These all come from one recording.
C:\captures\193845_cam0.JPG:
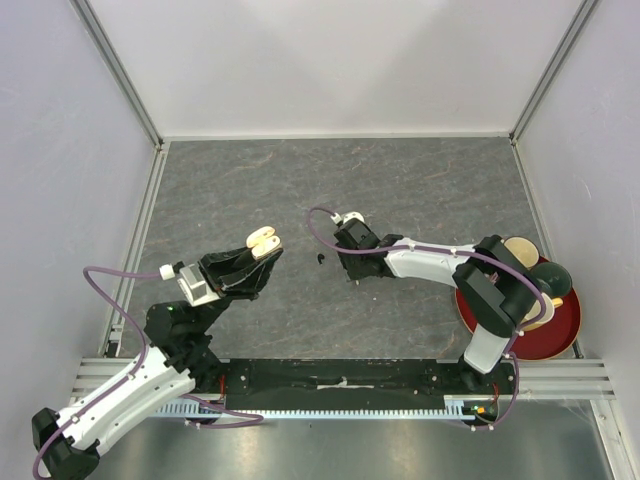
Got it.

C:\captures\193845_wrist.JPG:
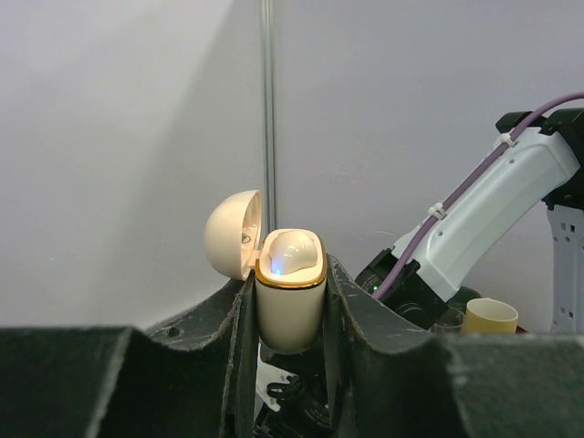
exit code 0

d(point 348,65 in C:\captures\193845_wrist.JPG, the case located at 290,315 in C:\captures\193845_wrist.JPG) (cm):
87.4
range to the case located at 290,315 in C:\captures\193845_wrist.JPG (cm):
10.4
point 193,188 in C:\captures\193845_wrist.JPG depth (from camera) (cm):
86.0
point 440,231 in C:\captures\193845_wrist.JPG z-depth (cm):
32.8
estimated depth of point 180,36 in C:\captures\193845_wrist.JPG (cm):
77.1
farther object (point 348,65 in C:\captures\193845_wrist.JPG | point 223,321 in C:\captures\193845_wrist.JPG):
point 348,65 in C:\captures\193845_wrist.JPG
